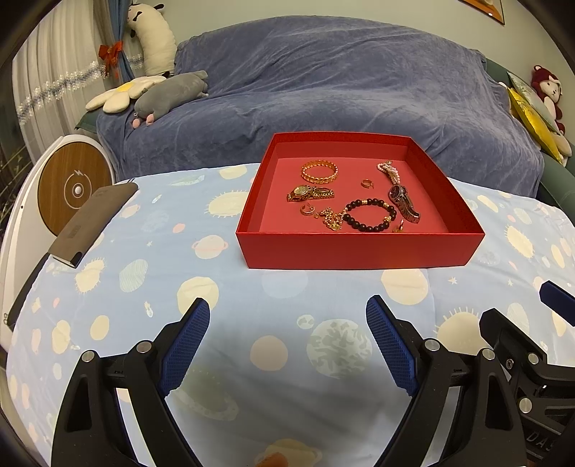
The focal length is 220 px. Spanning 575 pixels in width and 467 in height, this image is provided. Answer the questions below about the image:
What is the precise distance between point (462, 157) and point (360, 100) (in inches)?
17.36

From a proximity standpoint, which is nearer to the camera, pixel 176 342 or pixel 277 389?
pixel 176 342

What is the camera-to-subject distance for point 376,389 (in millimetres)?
129

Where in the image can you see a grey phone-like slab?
(91,222)

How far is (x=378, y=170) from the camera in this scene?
12.91 inches

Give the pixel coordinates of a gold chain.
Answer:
[331,220]

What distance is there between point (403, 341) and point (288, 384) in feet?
0.35

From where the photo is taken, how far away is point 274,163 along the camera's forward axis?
0.34 metres

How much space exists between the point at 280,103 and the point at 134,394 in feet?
2.81

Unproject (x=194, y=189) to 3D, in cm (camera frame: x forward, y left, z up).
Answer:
(32.9, 15.2, 8.4)

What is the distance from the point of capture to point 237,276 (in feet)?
0.69

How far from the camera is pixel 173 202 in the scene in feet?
1.01

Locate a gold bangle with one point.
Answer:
(319, 171)

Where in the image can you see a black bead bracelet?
(370, 215)

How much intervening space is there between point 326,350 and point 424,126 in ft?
2.60

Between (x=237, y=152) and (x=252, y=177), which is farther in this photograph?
(x=237, y=152)

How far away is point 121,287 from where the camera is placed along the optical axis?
0.675 feet

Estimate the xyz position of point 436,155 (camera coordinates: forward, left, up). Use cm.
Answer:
(62.7, -53.1, 31.2)

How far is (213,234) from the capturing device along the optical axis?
254 millimetres

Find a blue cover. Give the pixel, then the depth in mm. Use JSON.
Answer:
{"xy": [323, 89], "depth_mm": 791}

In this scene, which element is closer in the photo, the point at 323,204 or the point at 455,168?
the point at 323,204

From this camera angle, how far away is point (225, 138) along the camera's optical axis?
733 millimetres

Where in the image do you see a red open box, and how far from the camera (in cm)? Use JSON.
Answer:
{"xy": [359, 251], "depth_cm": 18.5}
